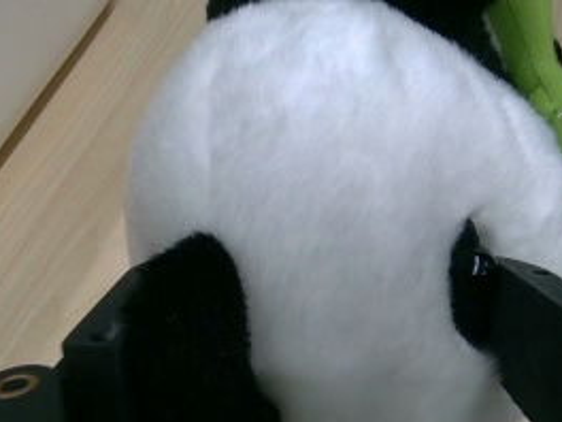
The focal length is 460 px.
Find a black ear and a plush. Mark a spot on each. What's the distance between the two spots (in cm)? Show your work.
Black ear: pixel (209, 412), depth ≈ 7.3 cm
Plush: pixel (341, 133), depth ≈ 7.4 cm
Difference in the image plane ≈ 4.9 cm
Depth difference = 7.4 - 7.3 = 0.1 cm
Total distance = sqrt(difference in the image plane^2 + depth difference^2) = sqrt(4.9^2 + 0.1^2) = 4.9 cm
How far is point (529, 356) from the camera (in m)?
0.077
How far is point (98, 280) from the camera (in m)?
0.212
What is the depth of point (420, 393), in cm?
8.1
